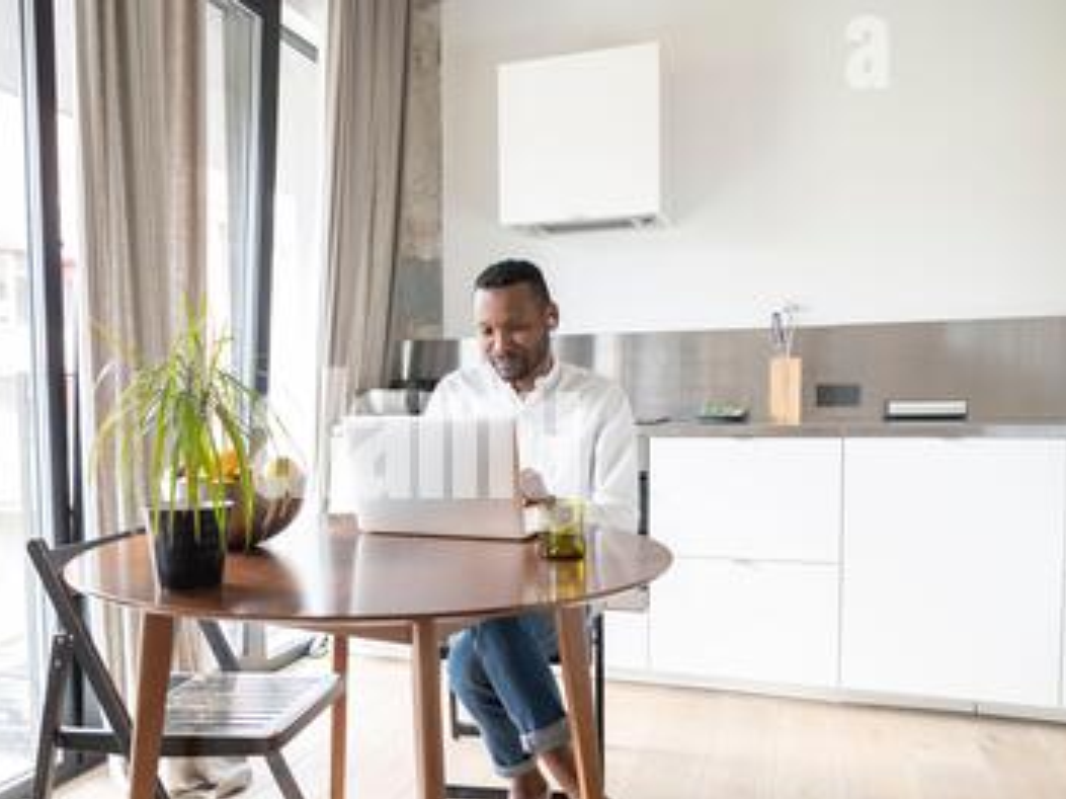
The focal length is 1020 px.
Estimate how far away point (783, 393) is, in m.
3.459
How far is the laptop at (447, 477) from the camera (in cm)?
172.6
